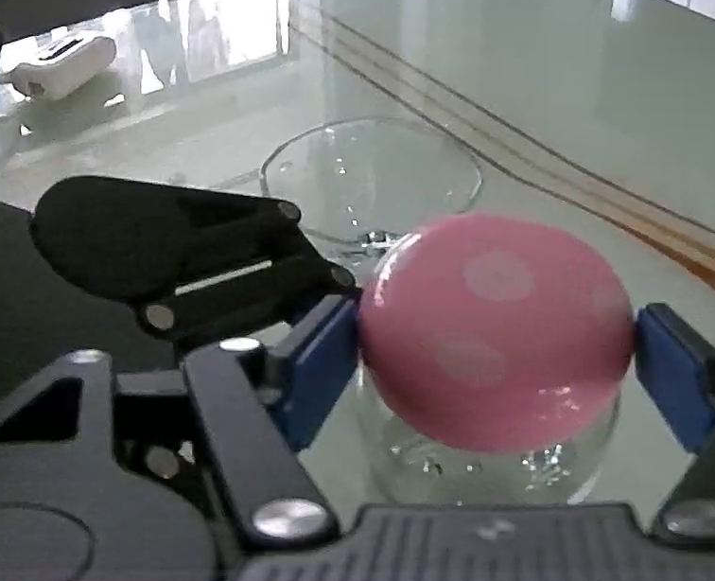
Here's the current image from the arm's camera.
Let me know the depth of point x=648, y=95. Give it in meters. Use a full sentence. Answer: Seen from the camera, point x=648, y=95 lies at a depth of 0.519 m.
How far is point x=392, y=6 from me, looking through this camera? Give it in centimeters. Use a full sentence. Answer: Seen from the camera, point x=392, y=6 lies at a depth of 66.1 cm.
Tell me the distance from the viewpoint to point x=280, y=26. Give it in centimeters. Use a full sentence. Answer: The z-distance from the camera to point x=280, y=26 is 62.5 cm.
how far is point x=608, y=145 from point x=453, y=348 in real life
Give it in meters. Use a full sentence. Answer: Measured in 3D, the distance from point x=453, y=348 to point x=608, y=145 is 0.391 m.
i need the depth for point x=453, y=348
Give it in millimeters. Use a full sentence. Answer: The z-distance from the camera to point x=453, y=348 is 125 mm.
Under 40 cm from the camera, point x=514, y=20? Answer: no
